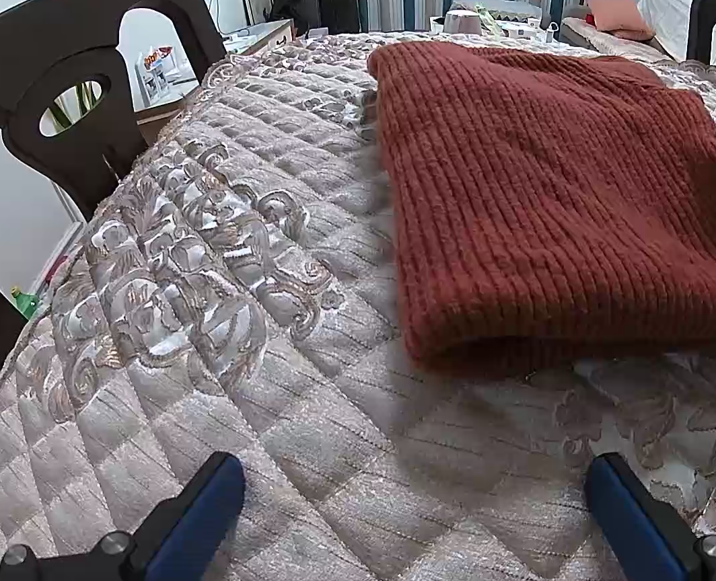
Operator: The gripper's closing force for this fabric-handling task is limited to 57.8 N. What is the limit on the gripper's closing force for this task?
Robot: 57.8 N
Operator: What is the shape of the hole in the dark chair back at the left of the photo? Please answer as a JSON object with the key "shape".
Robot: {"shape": "oval"}
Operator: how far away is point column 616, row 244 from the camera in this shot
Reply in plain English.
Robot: The camera is 11 centimeters from point column 616, row 244.
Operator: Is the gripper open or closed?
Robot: The gripper is open.
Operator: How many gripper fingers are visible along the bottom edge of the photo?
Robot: Two fingers
